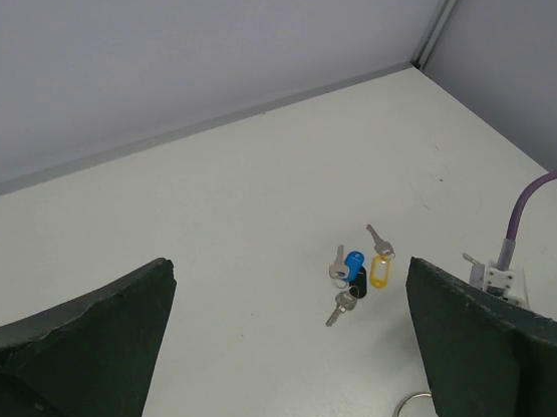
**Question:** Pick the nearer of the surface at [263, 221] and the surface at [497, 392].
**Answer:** surface at [497, 392]

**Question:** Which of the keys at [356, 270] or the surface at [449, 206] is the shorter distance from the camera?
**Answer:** keys at [356, 270]

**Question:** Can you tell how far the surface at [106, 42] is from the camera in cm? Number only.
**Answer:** 46.2

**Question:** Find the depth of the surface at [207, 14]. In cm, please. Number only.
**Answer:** 51.0

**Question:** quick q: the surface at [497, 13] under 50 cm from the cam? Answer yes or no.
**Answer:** No.

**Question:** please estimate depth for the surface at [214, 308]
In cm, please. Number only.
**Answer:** 44.4

